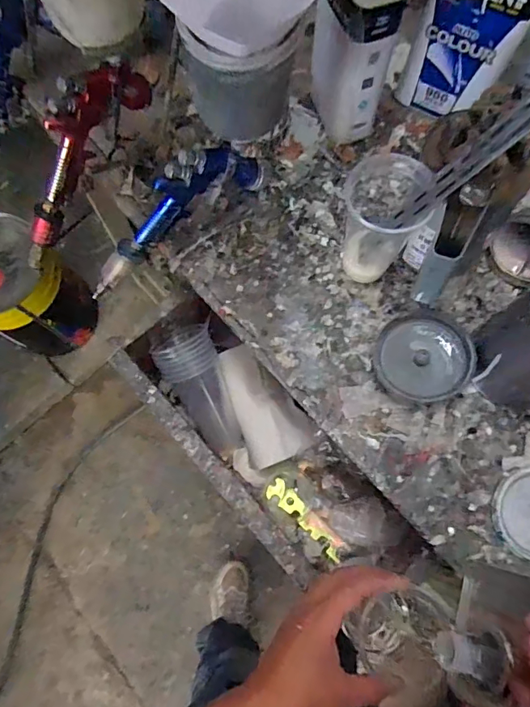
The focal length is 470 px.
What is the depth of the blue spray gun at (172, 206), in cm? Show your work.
Endpoints: (96, 286), (263, 172)
Actual span ≈ 24.7 cm
Span in pixels = sqrt((263 - 96)^2 + (286 - 172)^2) = 202 px
Depth = focal length * actual span / span in pixels = 470 * 24.7 / 202 = 57.5 cm
